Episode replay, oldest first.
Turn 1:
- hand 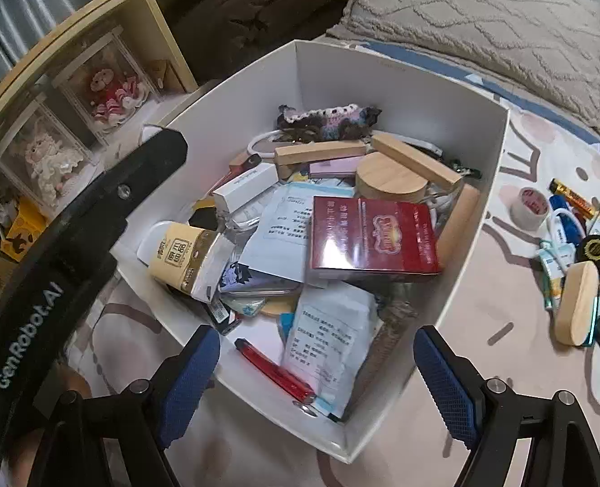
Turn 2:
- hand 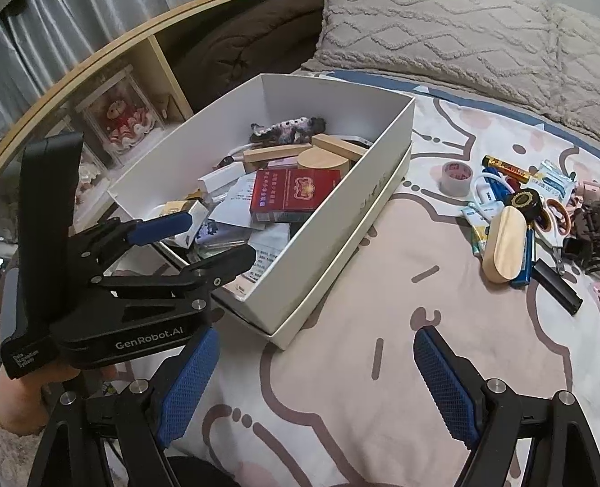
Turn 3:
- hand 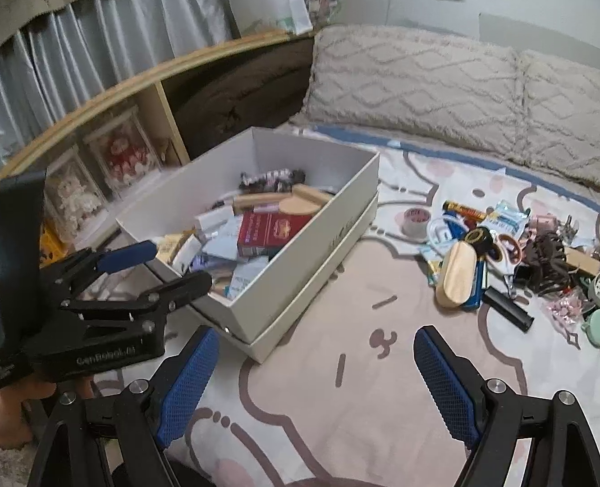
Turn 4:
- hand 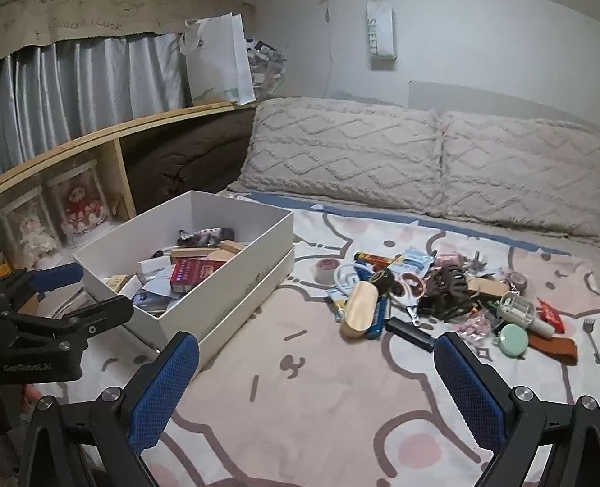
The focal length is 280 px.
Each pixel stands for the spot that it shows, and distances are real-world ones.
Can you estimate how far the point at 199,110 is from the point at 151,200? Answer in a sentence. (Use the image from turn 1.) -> I get 9.9 cm.
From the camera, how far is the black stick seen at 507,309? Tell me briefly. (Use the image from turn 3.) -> Approximately 25.7 cm.
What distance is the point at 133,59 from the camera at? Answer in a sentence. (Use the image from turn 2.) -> I'd say 46.8 cm.
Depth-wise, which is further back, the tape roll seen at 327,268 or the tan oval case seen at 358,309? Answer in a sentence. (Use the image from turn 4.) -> That's the tape roll.
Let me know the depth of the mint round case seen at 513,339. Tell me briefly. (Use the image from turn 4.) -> Maybe 28.5 cm.
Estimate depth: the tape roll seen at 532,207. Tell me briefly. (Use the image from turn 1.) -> Looks like 22.6 cm.
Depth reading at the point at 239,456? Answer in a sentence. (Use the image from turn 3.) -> The depth is 20.6 cm.
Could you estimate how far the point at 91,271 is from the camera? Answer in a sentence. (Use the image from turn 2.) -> The point at 91,271 sits about 13.1 cm away.
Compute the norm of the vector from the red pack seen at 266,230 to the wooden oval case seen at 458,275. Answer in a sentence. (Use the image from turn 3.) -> It comes to 23.3 cm.
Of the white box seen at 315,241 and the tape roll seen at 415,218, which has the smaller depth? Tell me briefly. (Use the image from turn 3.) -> The white box, by the look of it.
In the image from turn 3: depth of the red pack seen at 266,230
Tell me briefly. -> Estimated at 32.7 cm.
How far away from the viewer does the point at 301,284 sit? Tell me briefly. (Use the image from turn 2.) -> About 22.4 cm from the camera.
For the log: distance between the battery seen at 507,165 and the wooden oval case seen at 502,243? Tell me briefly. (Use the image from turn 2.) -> Estimated: 17.0 cm.
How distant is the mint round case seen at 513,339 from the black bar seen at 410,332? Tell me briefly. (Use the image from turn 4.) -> Best guess: 15.7 cm.
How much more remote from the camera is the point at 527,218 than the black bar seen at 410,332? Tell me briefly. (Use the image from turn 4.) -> Close to 24.9 cm.
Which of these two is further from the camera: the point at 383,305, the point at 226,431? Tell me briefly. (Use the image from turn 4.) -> The point at 383,305, by depth.
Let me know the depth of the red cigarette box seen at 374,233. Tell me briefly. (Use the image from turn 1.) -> About 18.0 cm from the camera.
